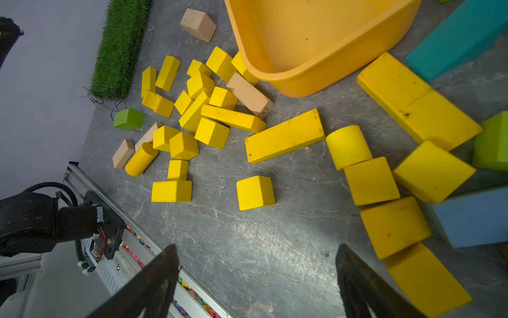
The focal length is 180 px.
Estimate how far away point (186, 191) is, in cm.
26.5
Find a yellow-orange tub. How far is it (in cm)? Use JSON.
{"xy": [305, 42], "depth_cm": 21.4}
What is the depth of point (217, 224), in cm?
23.9
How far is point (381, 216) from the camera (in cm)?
13.0
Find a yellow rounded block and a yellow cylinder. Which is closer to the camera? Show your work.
Yellow rounded block: pixel (219, 64), depth ≈ 24.5 cm
Yellow cylinder: pixel (346, 142), depth ≈ 15.2 cm
Compare the depths: 15.2 < 24.5
Closer to the camera: yellow cylinder
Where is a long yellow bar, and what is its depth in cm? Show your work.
Location: (300, 131)
Opposite edges: (246, 150), (321, 123)
Size in pixels = sqrt((321 - 246)^2 + (150 - 123)^2) = 80 px
Physical size ≈ 8.8 cm
Distance from the camera = focal length * physical size / size in pixels = 180 * 8.8 / 80 = 19.8 cm
